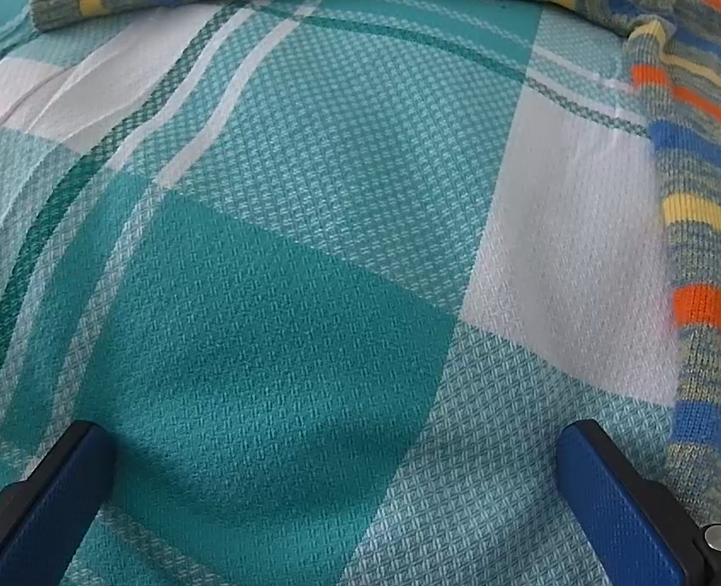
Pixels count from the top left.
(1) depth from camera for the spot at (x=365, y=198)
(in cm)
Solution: 11.6 centimeters
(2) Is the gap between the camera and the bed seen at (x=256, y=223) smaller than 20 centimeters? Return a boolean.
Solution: true
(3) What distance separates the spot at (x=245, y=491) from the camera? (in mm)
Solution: 90 millimeters
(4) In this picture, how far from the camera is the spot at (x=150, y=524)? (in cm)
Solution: 8.9 centimeters
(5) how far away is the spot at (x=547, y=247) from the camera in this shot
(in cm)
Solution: 11.3 centimeters
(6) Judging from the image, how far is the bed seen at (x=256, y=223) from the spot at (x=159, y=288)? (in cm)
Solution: 2.5 centimeters
